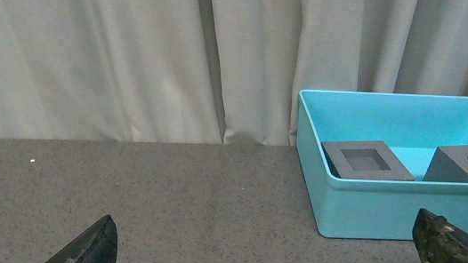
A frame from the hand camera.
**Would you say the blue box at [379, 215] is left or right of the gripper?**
right

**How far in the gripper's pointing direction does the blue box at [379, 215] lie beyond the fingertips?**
0.252 meters

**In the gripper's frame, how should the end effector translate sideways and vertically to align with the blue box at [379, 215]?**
0.173 meters right / 0.200 meters down

